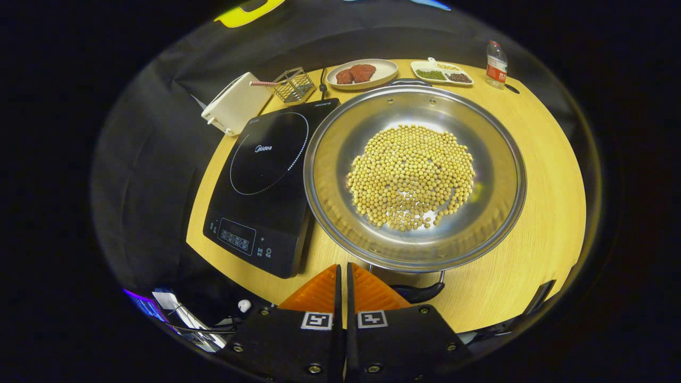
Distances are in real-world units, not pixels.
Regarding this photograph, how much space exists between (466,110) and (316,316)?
0.299m

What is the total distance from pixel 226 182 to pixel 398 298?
0.361 metres

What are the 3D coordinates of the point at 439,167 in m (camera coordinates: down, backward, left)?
(-0.043, -0.200, -0.132)

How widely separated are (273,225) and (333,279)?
0.137 meters

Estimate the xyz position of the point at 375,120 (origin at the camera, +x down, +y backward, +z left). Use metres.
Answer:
(-0.135, -0.242, -0.053)

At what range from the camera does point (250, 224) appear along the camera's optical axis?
0.756ft

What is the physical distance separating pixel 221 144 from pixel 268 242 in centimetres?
53.1

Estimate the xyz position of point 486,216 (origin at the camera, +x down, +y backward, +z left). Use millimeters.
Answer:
(27, -143, -168)

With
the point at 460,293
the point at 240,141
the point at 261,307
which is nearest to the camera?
the point at 261,307

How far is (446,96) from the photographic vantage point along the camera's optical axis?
6.87 inches

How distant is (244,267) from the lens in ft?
0.862

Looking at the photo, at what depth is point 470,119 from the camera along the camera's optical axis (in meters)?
0.171

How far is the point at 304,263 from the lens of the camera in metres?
0.231

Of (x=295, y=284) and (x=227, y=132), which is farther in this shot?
(x=227, y=132)

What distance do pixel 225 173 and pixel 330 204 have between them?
10.69 inches

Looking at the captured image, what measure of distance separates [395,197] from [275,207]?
0.534 ft

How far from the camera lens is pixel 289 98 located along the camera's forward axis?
0.378 m

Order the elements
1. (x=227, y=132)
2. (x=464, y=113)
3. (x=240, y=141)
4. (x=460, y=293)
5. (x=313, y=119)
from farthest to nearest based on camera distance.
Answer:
1. (x=227, y=132)
2. (x=240, y=141)
3. (x=313, y=119)
4. (x=464, y=113)
5. (x=460, y=293)

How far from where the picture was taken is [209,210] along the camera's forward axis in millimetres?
287

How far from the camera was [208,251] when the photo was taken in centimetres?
31.8

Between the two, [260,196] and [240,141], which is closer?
[260,196]

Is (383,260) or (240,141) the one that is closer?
(383,260)

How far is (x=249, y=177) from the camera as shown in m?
0.269
